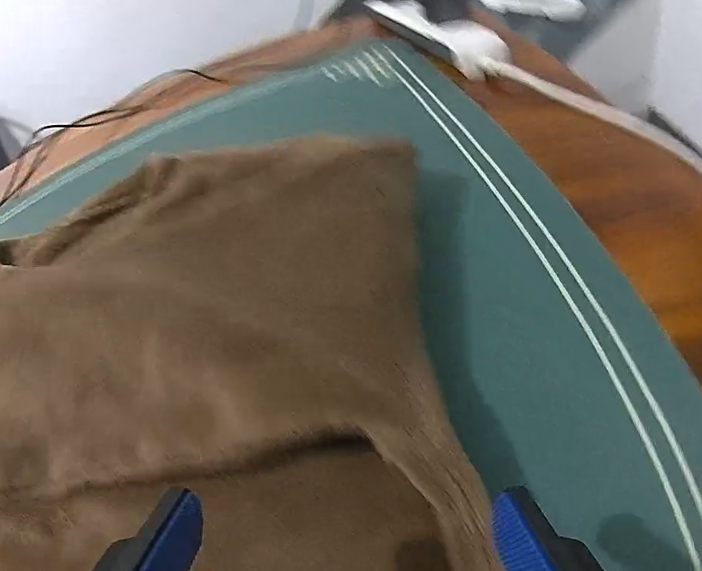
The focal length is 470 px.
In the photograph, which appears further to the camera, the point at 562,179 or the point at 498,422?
the point at 562,179

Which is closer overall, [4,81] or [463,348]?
[463,348]

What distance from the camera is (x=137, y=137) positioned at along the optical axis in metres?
0.489

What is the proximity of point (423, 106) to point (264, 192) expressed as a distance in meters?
0.182

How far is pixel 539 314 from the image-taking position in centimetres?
22.6

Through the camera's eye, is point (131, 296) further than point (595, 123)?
No

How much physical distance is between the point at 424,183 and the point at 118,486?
258 mm

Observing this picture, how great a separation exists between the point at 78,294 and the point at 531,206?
0.288 metres

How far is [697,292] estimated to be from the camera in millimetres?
219

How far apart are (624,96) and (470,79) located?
120.6 cm

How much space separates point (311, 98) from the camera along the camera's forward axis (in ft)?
1.428

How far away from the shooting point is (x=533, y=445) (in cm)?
18.3

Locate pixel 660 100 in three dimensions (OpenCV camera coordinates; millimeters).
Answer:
(984, -642, 1196)

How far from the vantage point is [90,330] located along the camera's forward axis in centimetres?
23.9

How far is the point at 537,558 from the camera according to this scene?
76 mm

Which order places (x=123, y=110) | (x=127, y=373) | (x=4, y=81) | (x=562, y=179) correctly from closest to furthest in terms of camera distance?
(x=127, y=373) → (x=562, y=179) → (x=123, y=110) → (x=4, y=81)

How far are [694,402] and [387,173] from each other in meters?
0.204

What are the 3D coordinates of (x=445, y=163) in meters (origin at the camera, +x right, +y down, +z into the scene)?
(0.066, -0.087, 0.322)

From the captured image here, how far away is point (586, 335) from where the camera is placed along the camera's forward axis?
0.213m

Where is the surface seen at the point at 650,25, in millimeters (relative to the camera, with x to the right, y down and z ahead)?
(886, -833, 1051)

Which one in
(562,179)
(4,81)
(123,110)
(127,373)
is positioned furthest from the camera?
(4,81)

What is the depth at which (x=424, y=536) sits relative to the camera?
0.519 feet

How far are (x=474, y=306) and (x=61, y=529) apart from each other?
0.244 meters
